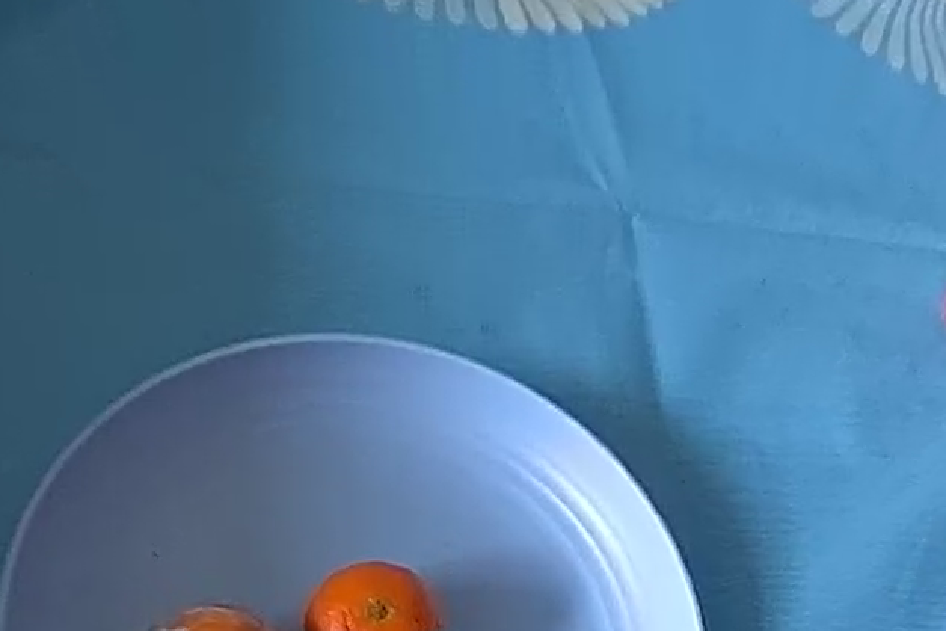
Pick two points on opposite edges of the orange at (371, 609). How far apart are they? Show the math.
Real size ~ 3.4 cm
Edges: (314, 591), (438, 630)
Apparent size = sqrt((438 - 314)**2 + (630 - 591)**2) = 130 px
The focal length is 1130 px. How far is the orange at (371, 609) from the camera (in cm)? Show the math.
Distance = focal length * real size / apparent size = 1130 * 3.4 / 130 = 29.6 cm
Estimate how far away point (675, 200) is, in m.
0.434
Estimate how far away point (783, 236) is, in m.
0.429
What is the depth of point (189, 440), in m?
0.328
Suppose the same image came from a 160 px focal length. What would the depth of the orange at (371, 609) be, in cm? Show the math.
Distance = focal length * real size / apparent size = 160 * 3.4 / 130 = 4.2 cm
